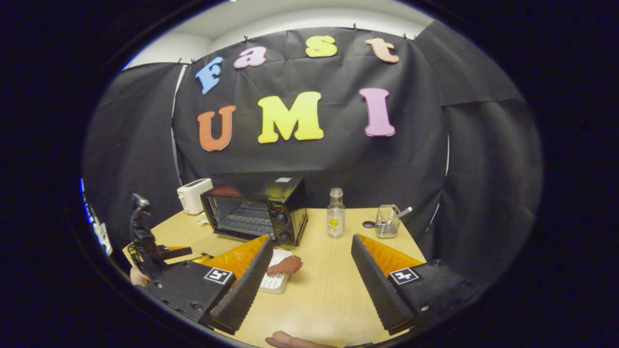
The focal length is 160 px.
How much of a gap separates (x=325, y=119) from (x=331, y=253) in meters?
0.679

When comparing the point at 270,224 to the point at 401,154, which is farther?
the point at 401,154

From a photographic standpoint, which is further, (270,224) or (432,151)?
(432,151)

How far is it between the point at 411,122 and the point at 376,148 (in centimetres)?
26.4

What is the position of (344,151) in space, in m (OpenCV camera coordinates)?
(0.166, -0.146, 0.760)

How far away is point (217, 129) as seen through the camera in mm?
810

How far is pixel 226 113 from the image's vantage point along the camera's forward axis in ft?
2.547

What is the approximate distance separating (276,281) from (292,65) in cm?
109.5

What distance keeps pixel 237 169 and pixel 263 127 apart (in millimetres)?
328

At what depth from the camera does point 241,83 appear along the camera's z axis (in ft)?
2.363

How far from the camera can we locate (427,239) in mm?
720

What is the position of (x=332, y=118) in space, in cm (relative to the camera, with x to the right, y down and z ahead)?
(10.8, -33.4, 73.4)

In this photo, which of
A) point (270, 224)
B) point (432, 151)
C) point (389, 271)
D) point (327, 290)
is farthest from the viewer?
point (432, 151)

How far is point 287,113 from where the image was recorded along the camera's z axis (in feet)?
2.508

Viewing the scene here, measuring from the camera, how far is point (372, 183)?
771 millimetres

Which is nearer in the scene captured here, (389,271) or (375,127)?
(389,271)

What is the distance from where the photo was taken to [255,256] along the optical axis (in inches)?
3.90

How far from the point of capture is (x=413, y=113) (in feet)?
2.044

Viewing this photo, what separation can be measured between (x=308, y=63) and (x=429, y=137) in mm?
822

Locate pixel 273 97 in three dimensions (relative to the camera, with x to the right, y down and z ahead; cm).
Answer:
(-20.8, -50.2, 75.0)

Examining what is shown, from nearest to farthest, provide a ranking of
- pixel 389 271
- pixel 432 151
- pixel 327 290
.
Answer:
1. pixel 389 271
2. pixel 327 290
3. pixel 432 151

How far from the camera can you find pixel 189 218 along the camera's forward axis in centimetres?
63.2

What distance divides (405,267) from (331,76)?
914mm
